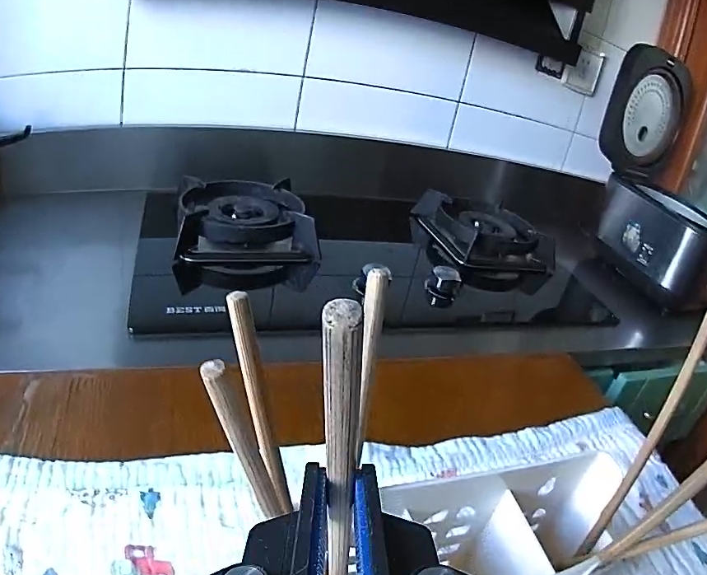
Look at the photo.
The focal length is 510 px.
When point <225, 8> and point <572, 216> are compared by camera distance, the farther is point <572, 216>.
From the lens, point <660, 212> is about 840 mm away.
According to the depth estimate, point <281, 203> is 785 mm from the camera.
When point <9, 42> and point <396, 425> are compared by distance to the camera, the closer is point <396, 425>.
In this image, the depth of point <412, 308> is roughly 692 mm.
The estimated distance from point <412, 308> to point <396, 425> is 251 mm.
